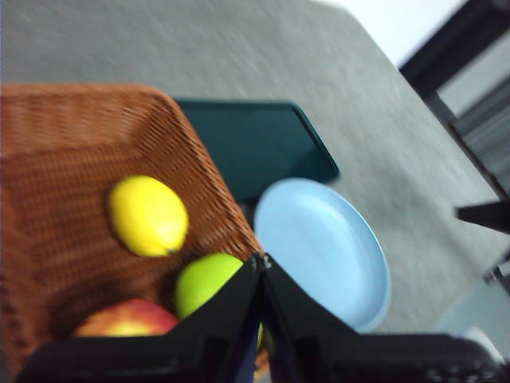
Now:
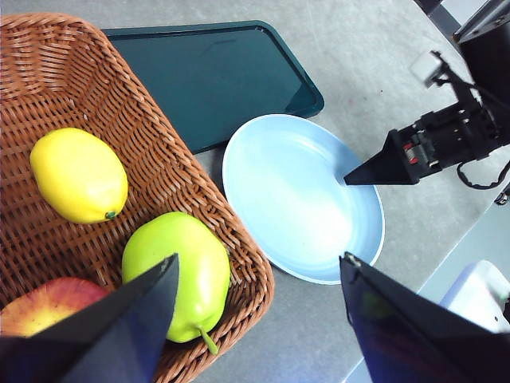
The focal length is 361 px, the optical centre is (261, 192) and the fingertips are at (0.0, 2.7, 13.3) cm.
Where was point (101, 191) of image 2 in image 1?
[168, 231]
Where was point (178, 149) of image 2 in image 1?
[228, 202]
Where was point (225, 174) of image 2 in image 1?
[257, 226]
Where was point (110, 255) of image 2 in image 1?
[160, 286]
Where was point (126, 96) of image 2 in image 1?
[190, 155]
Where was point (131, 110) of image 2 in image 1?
[192, 167]
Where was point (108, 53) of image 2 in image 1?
[181, 120]
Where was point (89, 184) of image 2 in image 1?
[159, 224]
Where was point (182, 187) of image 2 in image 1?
[227, 234]
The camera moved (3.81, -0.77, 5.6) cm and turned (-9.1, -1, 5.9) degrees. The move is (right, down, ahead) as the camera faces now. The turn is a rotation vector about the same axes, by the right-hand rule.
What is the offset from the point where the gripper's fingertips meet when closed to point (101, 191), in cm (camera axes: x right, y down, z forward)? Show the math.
Same point in image 1: (168, 231)
Lens distortion: small
Without the rotation = (168, 231) rotated by (9.1, 1, -5.9) degrees = (177, 182)
Shift in x = 177 − 101 = 76 px
Pixels from centre = 177 − 261 = -84 px
Depth = (focal length × move right − pixels from centre × move ahead) ÷ shift = (361 × 3.81 − (-84) × 5.6) ÷ 76 = (1375.41 − (-470.4)) ÷ 76 = 1845.81 ÷ 76 = 24.3 cm
Right of the camera = (x − centre x) × depth ÷ focal length = (101 − 261) × 24.3 ÷ 361 = -10.8 cm
Down from the camera = (y − centre y) × depth ÷ focal length = (191 − 192) × 24.3 ÷ 361 = -0.1 cm
Offset = (right, down, depth) − fingertips = (-10.8, -0.1, 24.3) − (0.0, 2.7, 13.3) = (-10.8, -2.8, 11.0) cm
If I closed now, would that point be between the fingertips? no
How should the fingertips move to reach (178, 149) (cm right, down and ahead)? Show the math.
Same point in image 1: (228, 202)
Lens distortion: small
Without the rotation = (228, 202) rotated by (9.1, 1, -5.9) degrees = (232, 148)
Shift in x = 232 − 178 = 54 px
Pixels from centre = 232 − 261 = -29 px
Depth = (focal length × move right − pixels from centre × move ahead) ÷ shift = (361 × 3.81 − (-29) × 5.6) ÷ 54 = (1375.41 − (-162.4)) ÷ 54 = 1537.81 ÷ 54 = 28.5 cm
Right of the camera = (x − centre x) × depth ÷ focal length = (178 − 261) × 28.5 ÷ 361 = -6.6 cm
Down from the camera = (y − centre y) × depth ÷ focal length = (149 − 192) × 28.5 ÷ 361 = -3.4 cm
Offset = (right, down, depth) − fingertips = (-6.6, -3.4, 28.5) − (0.0, 2.7, 13.3) = (-6.6, -6.1, 15.2) cm
If I closed now, would that point be between the fingertips? no
